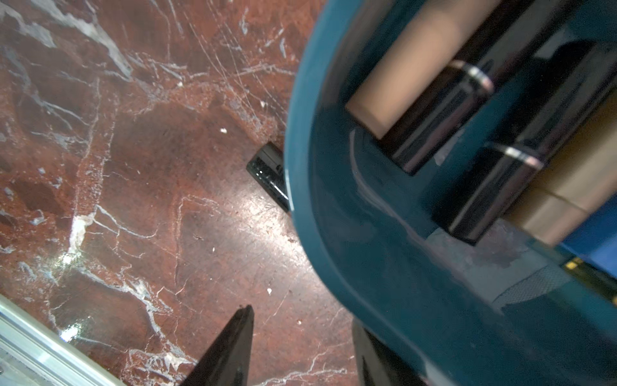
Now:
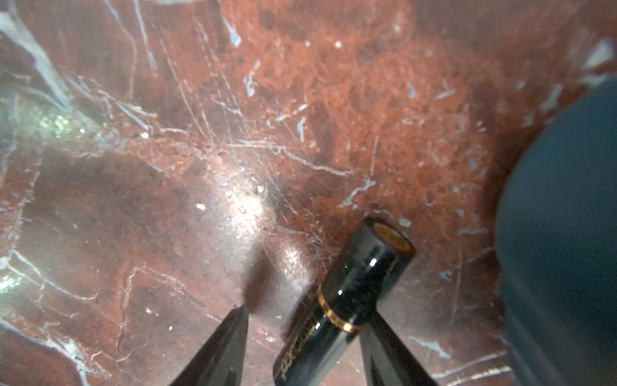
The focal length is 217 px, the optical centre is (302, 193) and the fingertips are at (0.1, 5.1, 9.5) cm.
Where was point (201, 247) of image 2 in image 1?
[227, 166]
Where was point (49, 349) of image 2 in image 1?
[125, 294]
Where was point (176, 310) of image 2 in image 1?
[216, 230]
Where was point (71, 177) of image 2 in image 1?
[134, 131]
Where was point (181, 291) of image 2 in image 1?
[218, 211]
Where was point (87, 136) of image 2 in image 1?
[143, 96]
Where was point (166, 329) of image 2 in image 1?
[211, 251]
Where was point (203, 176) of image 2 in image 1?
[222, 104]
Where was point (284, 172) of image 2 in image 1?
[277, 85]
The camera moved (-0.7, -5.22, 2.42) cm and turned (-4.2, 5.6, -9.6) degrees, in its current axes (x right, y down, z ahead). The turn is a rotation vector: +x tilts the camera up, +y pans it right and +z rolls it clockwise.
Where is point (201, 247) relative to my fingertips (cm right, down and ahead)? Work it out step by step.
Same point in image 1: (227, 166)
Lens distortion: small
Corrected for the turn = (227, 166) rotated by (4.2, -5.6, 9.6) degrees = (208, 134)
Parallax in y = 134 - 247 = -113 px
Pixels from centre = 134 - 193 = -59 px
Depth = (focal length × move down - pixels from centre × move ahead) / parallax = (217 × (-5.22) - (-59) × 2.42) / (-113) = (-1132.74 - (-142.78)) / (-113) = -989.96 / (-113) = 8.8 cm
Right of the camera ≈ -4.1 cm
Down from the camera ≈ 2.0 cm
From the fingertips = (right, down, depth) - fingertips = (-4.1, 2.0, 8.8) - (0.1, 5.1, 9.5) = (-4.2, -3.1, -0.7) cm
If I closed now, would that point be between the fingertips? no
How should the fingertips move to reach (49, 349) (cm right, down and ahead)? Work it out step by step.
Same point in image 1: (125, 294)
Lens distortion: small
Corrected for the turn = (125, 294) rotated by (4.2, -5.6, 9.6) degrees = (78, 249)
Parallax in y = 249 - 349 = -100 px
Pixels from centre = 249 - 193 = 56 px
Depth = (focal length × move down - pixels from centre × move ahead) / parallax = (217 × (-5.22) - 56 × 2.42) / (-100) = (-1132.74 - 135.52) / (-100) = -1268.26 / (-100) = 12.7 cm
Right of the camera ≈ -14.9 cm
Down from the camera ≈ 8.5 cm
From the fingertips = (right, down, depth) - fingertips = (-14.9, 8.5, 12.7) - (0.1, 5.1, 9.5) = (-15.0, 3.4, 3.2) cm
If I closed now, would that point be between the fingertips? no
